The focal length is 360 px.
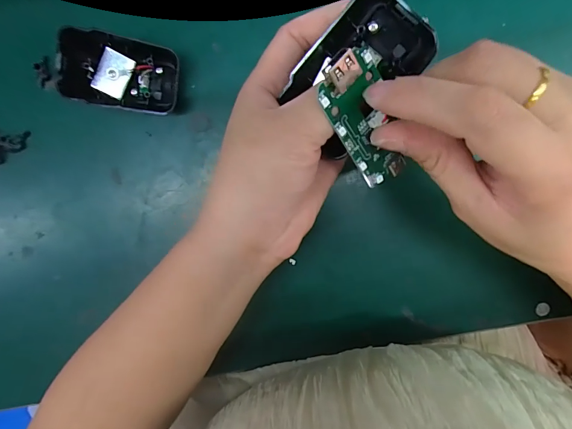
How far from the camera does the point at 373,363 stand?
0.648ft

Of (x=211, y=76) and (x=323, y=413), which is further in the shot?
(x=211, y=76)

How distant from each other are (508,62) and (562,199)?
0.167 feet

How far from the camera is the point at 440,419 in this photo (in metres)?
0.154

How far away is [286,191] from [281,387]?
0.121 metres

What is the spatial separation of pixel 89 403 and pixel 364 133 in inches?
8.31

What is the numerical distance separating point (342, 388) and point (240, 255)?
8.7cm

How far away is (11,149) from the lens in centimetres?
26.2

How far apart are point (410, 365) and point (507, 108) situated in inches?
5.17

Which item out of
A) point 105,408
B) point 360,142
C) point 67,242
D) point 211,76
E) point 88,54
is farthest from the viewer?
point 67,242

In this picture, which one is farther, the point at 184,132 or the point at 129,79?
the point at 184,132

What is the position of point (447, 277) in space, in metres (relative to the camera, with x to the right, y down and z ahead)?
(0.123, 0.048, 0.273)

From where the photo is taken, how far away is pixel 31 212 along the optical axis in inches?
11.05

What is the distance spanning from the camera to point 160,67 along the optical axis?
243 mm

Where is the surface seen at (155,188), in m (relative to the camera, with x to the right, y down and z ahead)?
(-0.098, -0.019, 0.269)

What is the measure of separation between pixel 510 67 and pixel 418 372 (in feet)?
0.462

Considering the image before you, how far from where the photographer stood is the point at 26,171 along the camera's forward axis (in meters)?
0.278

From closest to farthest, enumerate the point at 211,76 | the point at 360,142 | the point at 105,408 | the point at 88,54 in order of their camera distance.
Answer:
1. the point at 360,142
2. the point at 105,408
3. the point at 88,54
4. the point at 211,76

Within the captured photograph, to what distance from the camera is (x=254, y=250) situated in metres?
0.166

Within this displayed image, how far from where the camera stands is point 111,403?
0.206 metres

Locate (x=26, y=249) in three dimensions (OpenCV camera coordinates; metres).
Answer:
(-0.203, 0.027, 0.281)

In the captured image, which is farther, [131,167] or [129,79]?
[131,167]

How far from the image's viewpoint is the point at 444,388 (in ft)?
0.546
